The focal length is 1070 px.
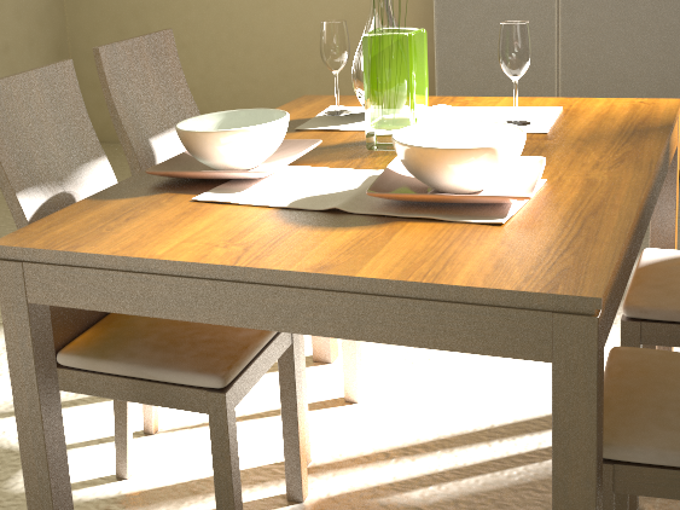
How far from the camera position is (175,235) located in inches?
70.1

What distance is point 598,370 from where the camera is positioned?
1.47 m

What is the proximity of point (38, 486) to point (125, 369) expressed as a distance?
281mm

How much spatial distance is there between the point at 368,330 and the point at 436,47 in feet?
12.3

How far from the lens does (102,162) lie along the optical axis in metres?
2.34

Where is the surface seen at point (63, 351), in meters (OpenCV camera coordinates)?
(-0.56, 0.19, 2.15)

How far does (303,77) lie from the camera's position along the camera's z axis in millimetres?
5804

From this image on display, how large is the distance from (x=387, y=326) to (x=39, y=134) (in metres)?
0.98

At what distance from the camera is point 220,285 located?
164cm

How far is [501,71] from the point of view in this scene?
5.07m

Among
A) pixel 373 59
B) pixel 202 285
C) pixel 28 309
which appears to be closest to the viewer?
pixel 202 285

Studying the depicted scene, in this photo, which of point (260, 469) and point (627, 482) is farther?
point (260, 469)

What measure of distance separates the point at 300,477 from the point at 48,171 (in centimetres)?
89

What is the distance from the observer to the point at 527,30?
2.39 metres

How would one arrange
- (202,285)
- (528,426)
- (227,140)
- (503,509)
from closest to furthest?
(202,285)
(227,140)
(503,509)
(528,426)

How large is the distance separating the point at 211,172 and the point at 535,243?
0.68 metres

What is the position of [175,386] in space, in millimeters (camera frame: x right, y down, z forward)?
(-314, 250, 2049)

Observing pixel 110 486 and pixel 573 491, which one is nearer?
pixel 573 491

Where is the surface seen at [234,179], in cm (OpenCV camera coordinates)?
(-21, -15, 211)

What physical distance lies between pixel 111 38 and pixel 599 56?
9.29 feet

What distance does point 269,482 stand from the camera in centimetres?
256

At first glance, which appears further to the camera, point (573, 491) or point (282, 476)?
point (282, 476)

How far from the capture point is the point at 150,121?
264 centimetres
